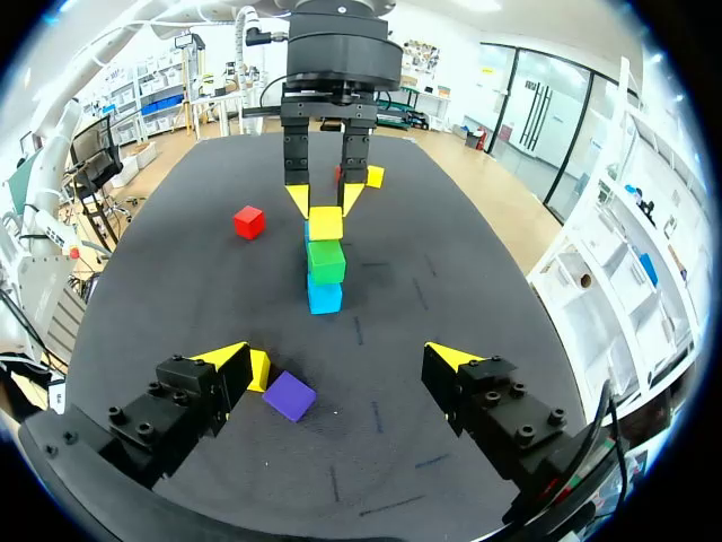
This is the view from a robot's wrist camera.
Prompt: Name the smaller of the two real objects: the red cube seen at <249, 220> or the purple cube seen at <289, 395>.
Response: The purple cube

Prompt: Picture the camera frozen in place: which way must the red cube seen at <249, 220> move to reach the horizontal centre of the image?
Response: Right

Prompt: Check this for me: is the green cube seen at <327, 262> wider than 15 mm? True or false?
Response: True

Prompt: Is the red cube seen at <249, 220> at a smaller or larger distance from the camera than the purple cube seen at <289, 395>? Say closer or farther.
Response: Farther

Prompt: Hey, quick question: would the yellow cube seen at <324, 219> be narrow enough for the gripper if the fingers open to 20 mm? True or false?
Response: False

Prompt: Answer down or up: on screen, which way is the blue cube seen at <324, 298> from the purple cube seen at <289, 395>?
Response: Up

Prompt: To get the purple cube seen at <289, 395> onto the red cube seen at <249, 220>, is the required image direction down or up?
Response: Up

